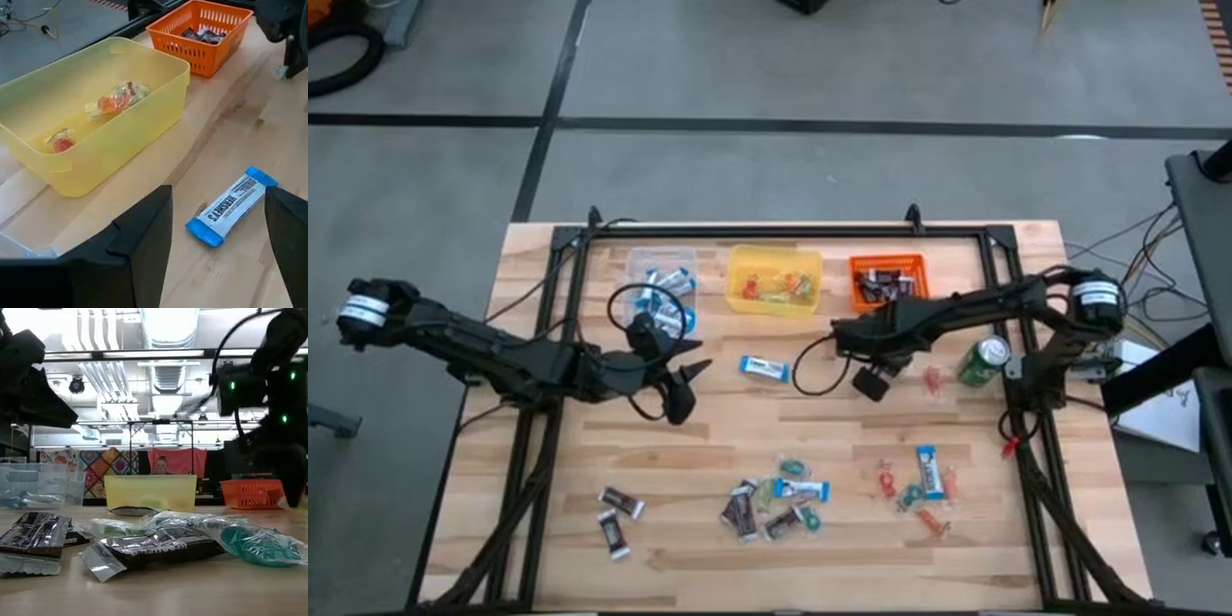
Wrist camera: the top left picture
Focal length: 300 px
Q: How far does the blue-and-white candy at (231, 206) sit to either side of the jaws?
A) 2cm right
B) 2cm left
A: A) 2cm right
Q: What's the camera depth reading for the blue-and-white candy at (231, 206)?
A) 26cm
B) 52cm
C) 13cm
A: A) 26cm
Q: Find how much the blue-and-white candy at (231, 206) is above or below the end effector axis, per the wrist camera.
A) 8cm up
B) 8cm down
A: B) 8cm down
